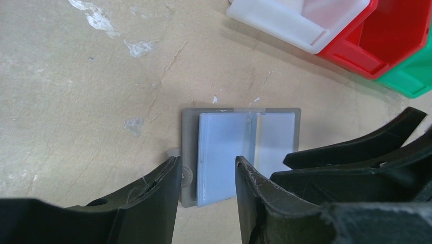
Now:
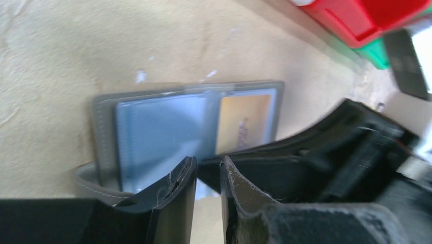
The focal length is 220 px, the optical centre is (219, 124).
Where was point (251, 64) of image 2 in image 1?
[285, 94]
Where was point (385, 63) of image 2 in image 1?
[413, 92]
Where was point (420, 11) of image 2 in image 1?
[418, 48]
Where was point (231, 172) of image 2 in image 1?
on the gripper
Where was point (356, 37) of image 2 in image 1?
[370, 71]
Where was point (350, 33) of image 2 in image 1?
[362, 69]
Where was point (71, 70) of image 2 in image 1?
[182, 95]
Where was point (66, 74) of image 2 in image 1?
[180, 97]
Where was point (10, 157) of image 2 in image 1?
[151, 137]
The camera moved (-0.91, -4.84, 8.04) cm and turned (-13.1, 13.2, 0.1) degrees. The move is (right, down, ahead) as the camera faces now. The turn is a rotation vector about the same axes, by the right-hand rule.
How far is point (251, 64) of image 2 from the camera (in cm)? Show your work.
In image 1: (285, 94)
Lens distortion: small
Corrected for the turn = (285, 94) rotated by (13.1, -13.2, -0.1) degrees = (234, 42)
Parallax in y = 42 - 64 = -22 px
Pixels from centre = 42 - 124 = -82 px
Depth = (focal length * move down - pixels from centre * move ahead) / parallax = (220 * (-4.84) - (-82) * 8.04) / (-22) = (-1064.8 - (-659.28)) / (-22) = -405.52 / (-22) = 18.4 cm
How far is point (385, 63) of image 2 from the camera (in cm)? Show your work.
In image 1: (413, 92)
Lens distortion: small
Corrected for the turn = (413, 92) rotated by (13.1, -13.2, -0.1) degrees = (344, 47)
Parallax in x = 344 - 385 = -41 px
Pixels from centre = 344 - 219 = 125 px
Depth = (focal length * move right - pixels from centre * move ahead) / parallax = (220 * (-0.91) - 125 * 8.04) / (-41) = (-200.2 - 1005) / (-41) = -1205.2 / (-41) = 29.4 cm
